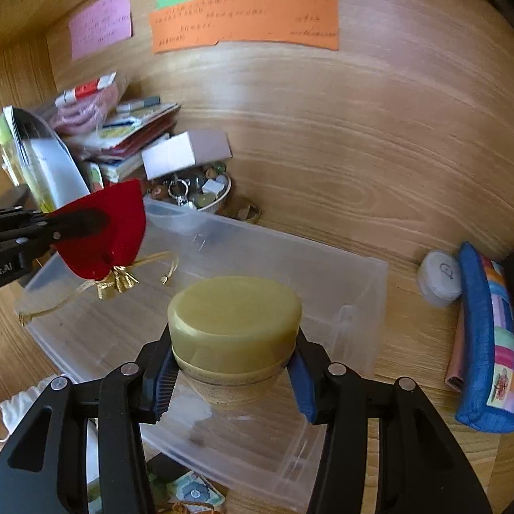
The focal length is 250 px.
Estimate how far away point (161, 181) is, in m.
0.256
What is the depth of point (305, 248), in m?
0.173
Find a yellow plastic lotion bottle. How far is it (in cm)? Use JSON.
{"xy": [233, 329], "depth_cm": 7.8}
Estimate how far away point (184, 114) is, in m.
0.256
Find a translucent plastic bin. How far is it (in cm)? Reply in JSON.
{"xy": [262, 450], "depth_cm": 13.9}
